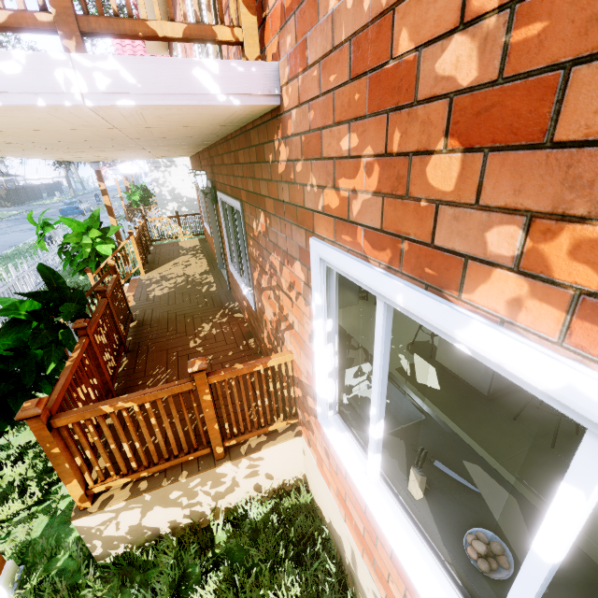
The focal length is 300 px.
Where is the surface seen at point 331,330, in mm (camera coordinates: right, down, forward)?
(199, 193, 1842)

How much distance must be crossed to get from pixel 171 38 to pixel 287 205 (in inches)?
41.6

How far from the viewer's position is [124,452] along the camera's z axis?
9.64ft

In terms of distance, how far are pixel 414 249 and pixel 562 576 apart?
60.6 inches

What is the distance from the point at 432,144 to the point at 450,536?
168cm

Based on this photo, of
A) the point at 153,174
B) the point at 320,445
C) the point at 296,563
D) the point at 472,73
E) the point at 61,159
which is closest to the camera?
the point at 472,73

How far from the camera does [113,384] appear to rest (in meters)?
3.65

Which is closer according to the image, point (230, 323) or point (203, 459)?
point (203, 459)

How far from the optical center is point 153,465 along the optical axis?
8.48ft

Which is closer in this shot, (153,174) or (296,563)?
(296,563)

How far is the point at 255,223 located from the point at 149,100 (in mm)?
1538

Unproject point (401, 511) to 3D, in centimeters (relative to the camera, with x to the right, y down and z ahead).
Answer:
(54, 111, 156)

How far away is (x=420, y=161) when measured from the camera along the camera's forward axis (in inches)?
34.2

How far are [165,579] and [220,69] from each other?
12.6 feet

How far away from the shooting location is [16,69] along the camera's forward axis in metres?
1.32

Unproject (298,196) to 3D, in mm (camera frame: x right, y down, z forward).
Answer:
(-3, -615, 1798)

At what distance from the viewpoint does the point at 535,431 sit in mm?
2885

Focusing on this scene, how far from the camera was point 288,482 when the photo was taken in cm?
322

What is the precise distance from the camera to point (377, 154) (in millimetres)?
1044

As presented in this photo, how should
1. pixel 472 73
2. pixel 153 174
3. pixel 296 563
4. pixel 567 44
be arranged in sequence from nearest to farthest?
pixel 567 44 → pixel 472 73 → pixel 296 563 → pixel 153 174

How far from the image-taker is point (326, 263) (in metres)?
1.63

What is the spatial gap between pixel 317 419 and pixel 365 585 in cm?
115

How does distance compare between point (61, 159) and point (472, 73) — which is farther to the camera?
point (61, 159)
